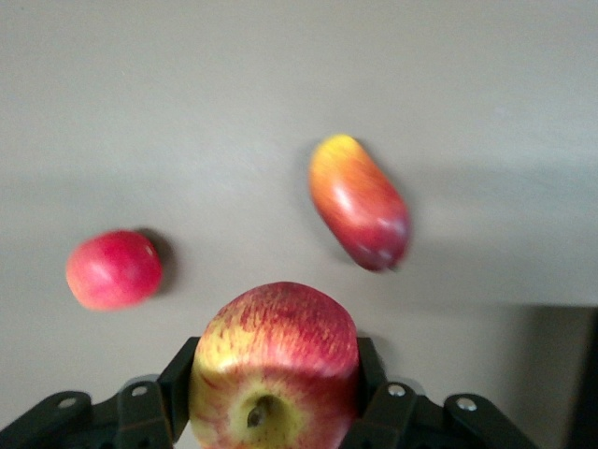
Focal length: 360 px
Tell me the actual length of the oval red-and-yellow mango.
11.7 cm.
teleop here, will the oval red-and-yellow mango fit between the pads at 10 cm open? (Y/N)
Y.
I want the one farther from the camera, the oval red-and-yellow mango or the apple.
The oval red-and-yellow mango.
How long would a straight line from the oval red-and-yellow mango near (361, 201) to the apple near (276, 355) be?
18.7 cm.
